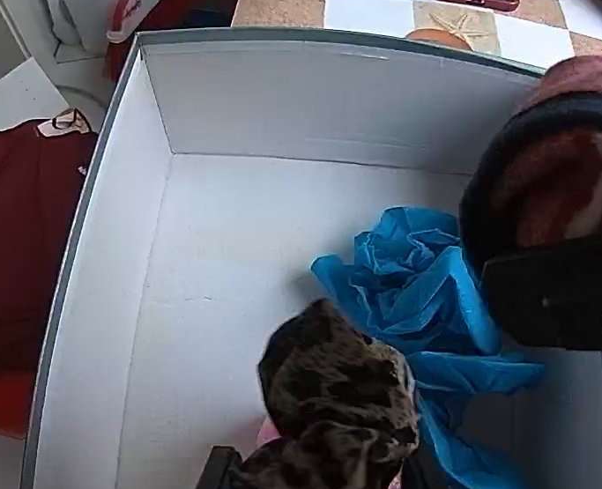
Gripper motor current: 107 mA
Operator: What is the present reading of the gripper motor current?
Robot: 107 mA.
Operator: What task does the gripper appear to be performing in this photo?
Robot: The gripper appears to be picking up or placing a dark, patterned piece of fabric.
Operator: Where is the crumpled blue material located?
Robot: Inside the white box.
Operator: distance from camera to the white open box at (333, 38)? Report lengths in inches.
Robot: 9.4
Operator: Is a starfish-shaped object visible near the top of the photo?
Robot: Yes, one is visible.
